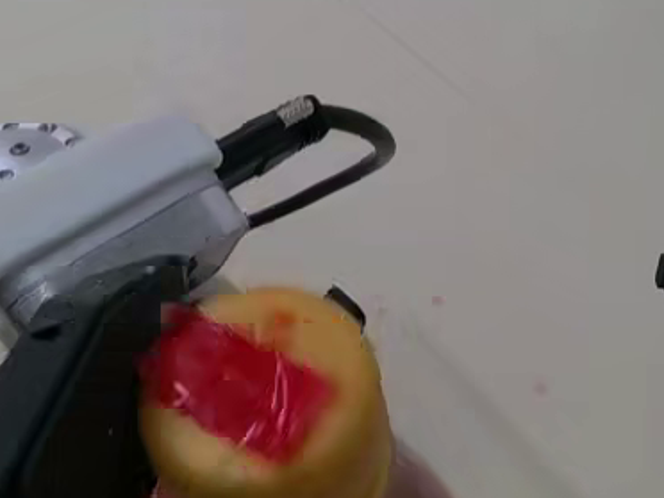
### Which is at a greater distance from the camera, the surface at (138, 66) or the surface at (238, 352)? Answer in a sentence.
For the surface at (138, 66) versus the surface at (238, 352), the deeper object is the surface at (138, 66).

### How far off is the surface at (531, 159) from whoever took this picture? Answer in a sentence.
The estimated depth of the surface at (531, 159) from the camera is 40.6 cm.

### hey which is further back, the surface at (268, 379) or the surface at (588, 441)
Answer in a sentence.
Of the surface at (268, 379) and the surface at (588, 441), the one with the larger depth is the surface at (588, 441).

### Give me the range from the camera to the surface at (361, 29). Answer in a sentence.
From the viewpoint of this photo, the surface at (361, 29) is 51.6 cm away.

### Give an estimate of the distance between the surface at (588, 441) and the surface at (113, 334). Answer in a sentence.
As the crow flies, the surface at (588, 441) to the surface at (113, 334) is 25.2 cm.

